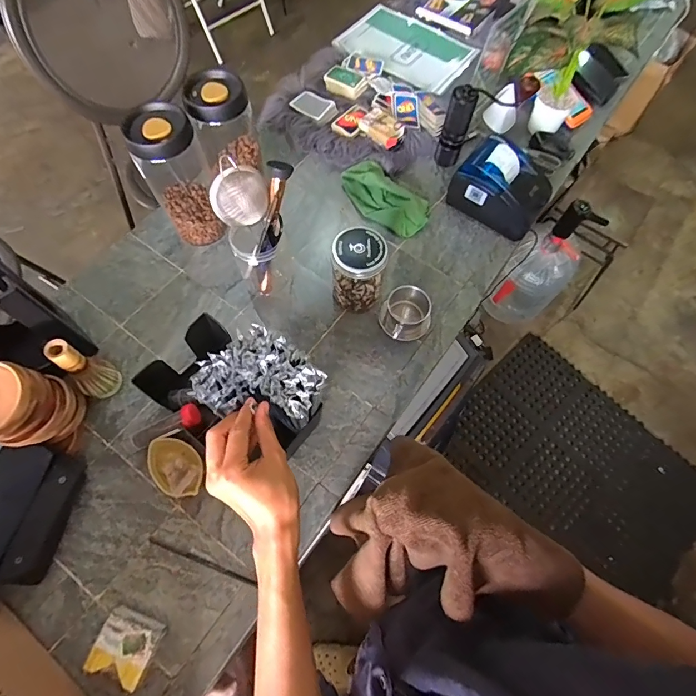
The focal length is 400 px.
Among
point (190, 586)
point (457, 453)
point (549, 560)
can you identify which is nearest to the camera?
point (549, 560)

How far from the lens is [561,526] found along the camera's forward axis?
1.549m

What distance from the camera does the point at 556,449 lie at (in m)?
1.640

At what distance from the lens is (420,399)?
1007 mm

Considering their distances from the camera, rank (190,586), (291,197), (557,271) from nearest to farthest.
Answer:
(190,586)
(291,197)
(557,271)

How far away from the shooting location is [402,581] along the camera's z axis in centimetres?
42.9

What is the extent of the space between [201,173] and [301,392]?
22.90 inches

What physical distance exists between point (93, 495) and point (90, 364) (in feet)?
0.642

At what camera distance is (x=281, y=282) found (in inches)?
30.39

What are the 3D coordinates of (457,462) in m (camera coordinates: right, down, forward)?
(0.463, 0.486, 1.673)

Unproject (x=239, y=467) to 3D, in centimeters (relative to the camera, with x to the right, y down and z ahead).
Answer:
(-10.6, 11.7, 38.8)

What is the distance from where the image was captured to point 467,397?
1697mm

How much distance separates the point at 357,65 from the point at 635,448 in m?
1.801

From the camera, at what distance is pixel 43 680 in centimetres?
47.8

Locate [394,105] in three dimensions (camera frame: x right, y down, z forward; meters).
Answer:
(0.107, -0.558, 0.916)

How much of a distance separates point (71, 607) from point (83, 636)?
0.041 metres

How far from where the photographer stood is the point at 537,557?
0.366 metres

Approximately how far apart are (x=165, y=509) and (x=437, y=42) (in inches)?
50.89

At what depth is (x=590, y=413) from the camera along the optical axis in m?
1.731

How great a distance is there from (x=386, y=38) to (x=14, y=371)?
115.0cm

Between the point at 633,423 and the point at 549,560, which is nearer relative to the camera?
the point at 549,560

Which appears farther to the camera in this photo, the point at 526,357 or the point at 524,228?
the point at 526,357

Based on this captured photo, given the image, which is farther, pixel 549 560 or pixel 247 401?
pixel 247 401
